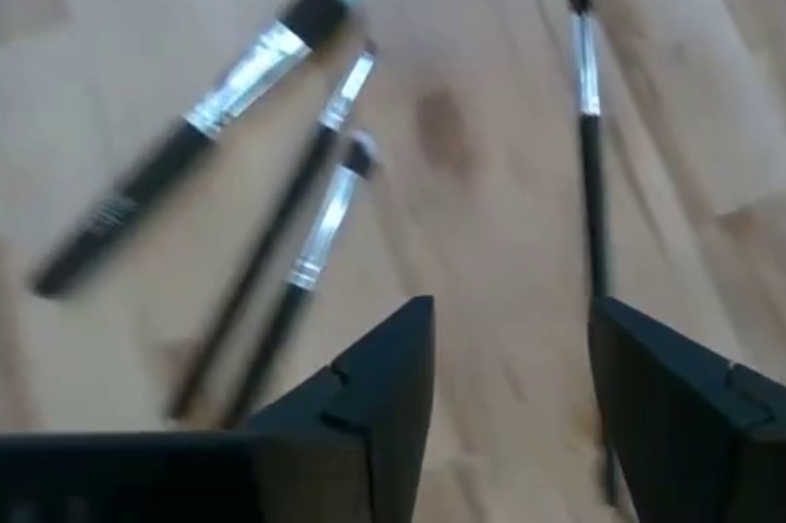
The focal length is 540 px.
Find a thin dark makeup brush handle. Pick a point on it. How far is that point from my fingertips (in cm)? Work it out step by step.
Where the fingertips would meet: at (522, 316), depth ~ 10.9 cm
Thin dark makeup brush handle: at (317, 150), depth ~ 18.5 cm
Forward = object depth - fingertip depth = 18.5 - 10.9 = 7.6 cm
Right of the fingertips ~ -6.3 cm
Down from the fingertips ~ -4.4 cm
Total distance = sqrt(forward**2 + right**2 + down**2) = sqrt(7.6**2 + (-6.3)**2 + (-4.4)**2) = 10.8 cm
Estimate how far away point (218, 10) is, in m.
0.197
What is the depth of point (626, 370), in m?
0.087
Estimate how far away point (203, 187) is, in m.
0.185
